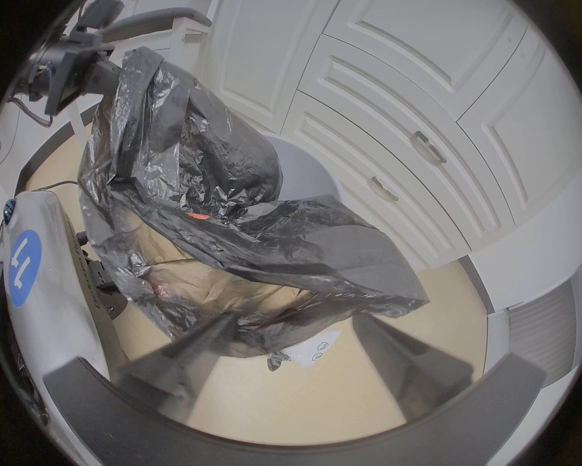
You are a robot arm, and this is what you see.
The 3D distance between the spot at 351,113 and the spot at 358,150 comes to 10.9 cm.
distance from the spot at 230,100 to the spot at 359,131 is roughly 53.0 cm
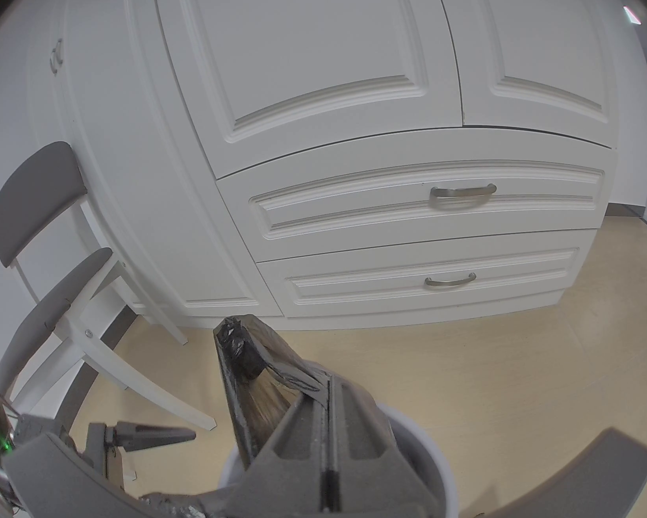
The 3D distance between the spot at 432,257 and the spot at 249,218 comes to 34.4 cm.
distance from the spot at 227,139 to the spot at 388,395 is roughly 56.6 cm
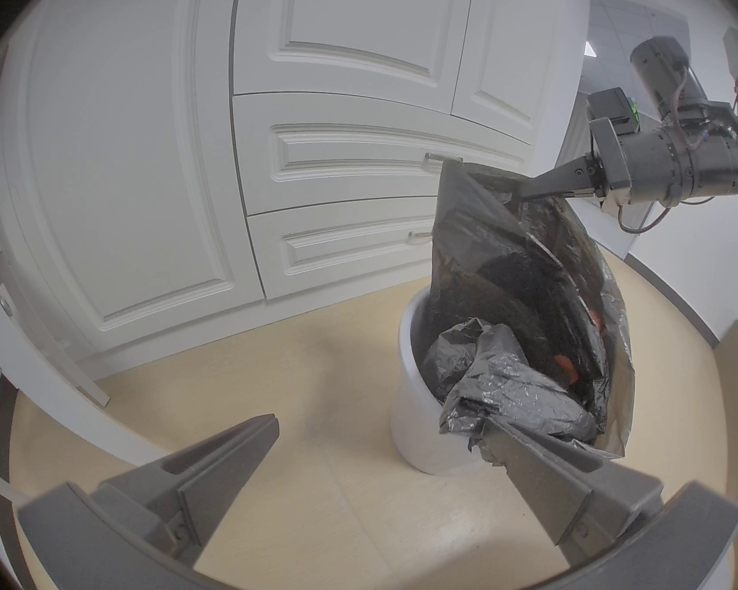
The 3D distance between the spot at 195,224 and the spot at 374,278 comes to 41.0 cm.
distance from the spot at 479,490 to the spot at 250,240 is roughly 57.0 cm
